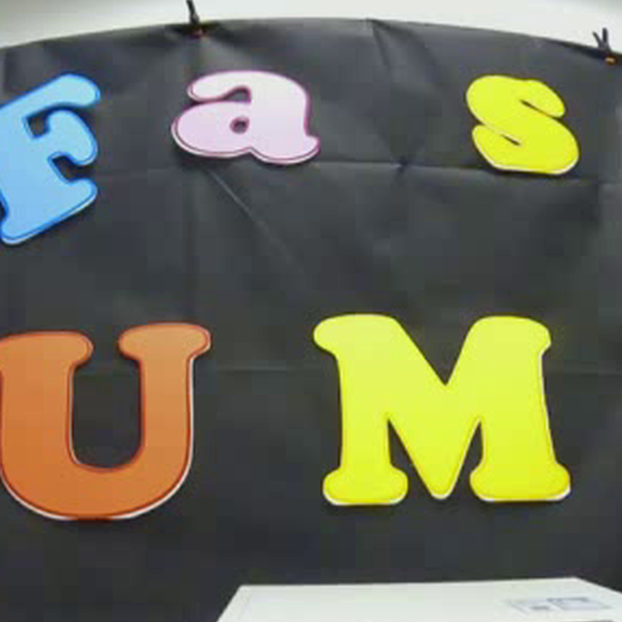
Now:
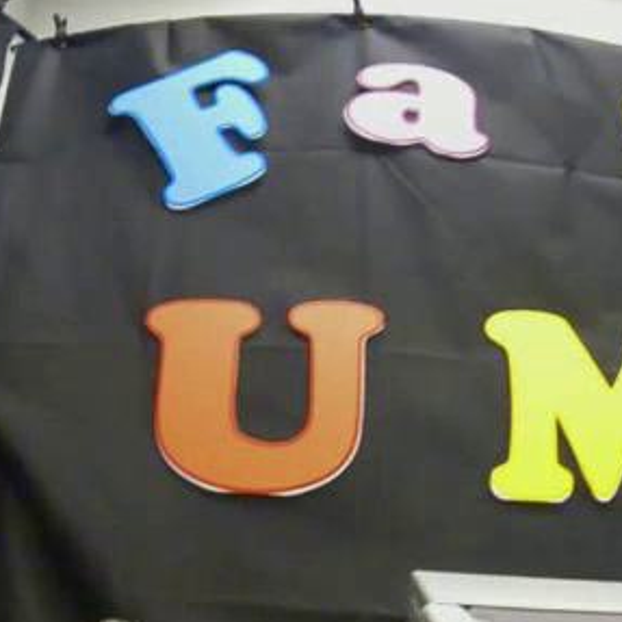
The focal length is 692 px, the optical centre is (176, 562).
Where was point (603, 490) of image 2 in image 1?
[440, 488]
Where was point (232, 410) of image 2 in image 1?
[69, 440]
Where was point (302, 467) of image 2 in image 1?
[137, 489]
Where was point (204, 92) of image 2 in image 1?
[37, 120]
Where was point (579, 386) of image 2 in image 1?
[412, 386]
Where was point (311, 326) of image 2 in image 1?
[140, 350]
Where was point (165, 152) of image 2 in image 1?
[0, 186]
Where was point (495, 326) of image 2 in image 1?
[324, 333]
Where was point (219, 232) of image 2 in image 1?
[53, 263]
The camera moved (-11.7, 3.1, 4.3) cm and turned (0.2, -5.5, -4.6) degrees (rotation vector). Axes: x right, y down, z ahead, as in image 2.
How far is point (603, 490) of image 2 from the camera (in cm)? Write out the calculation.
Same point in image 1: (440, 488)
Lens distortion: too large to triangulate
Depth by eye ≈ 77.2 cm
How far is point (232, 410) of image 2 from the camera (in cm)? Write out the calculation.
Same point in image 1: (69, 440)
Lens distortion: too large to triangulate
Depth by eye ≈ 87.7 cm
